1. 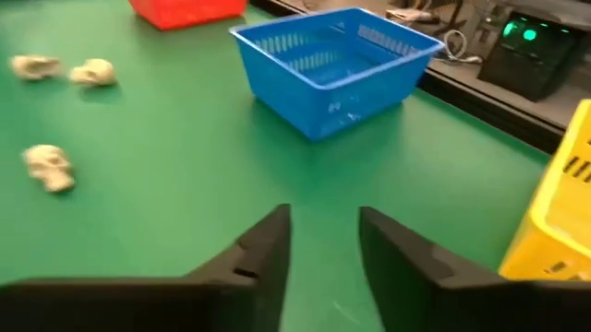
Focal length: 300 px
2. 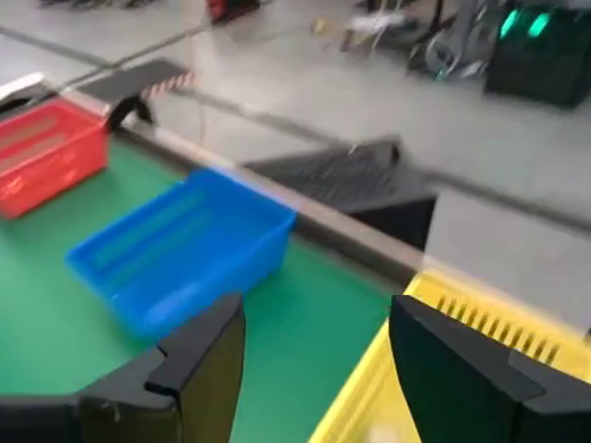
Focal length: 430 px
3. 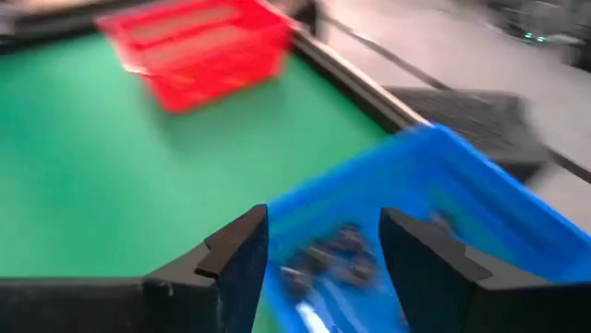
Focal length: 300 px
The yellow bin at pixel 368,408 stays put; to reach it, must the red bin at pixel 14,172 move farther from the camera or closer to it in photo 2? closer
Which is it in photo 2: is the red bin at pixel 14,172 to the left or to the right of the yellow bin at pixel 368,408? left
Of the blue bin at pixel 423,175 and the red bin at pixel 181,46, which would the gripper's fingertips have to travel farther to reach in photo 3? red bin
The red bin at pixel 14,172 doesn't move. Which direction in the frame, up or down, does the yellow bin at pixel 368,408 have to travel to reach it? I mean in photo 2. up
